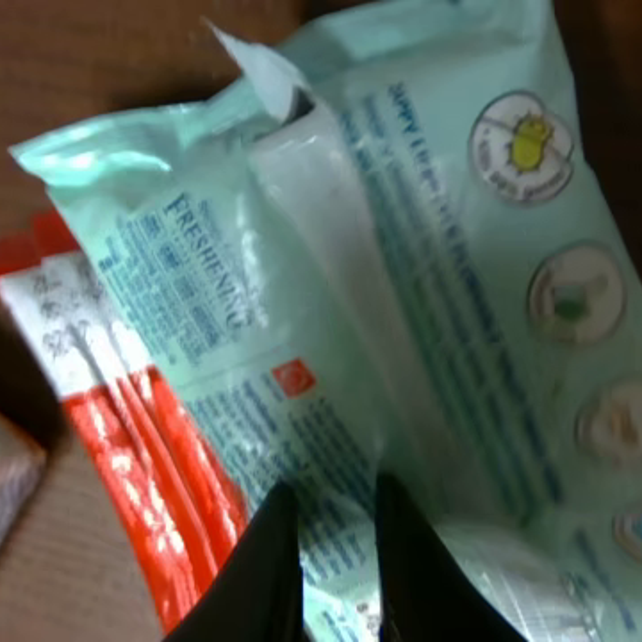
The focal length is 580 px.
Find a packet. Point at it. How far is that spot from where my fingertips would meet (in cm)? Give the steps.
Where the fingertips would meet: at (319, 530), depth ~ 9.5 cm
Packet: at (345, 225), depth ~ 7.4 cm
Ahead = object depth - fingertip depth = 7.4 - 9.5 = -2.1 cm
Right of the fingertips ~ 0.3 cm
Down from the fingertips ~ -4.7 cm
Total distance = sqrt(ahead**2 + right**2 + down**2) = sqrt((-2.1)**2 + 0.3**2 + (-4.7)**2) = 5.2 cm
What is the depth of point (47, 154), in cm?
8.8
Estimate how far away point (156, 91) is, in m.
0.104
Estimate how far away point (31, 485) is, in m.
0.120
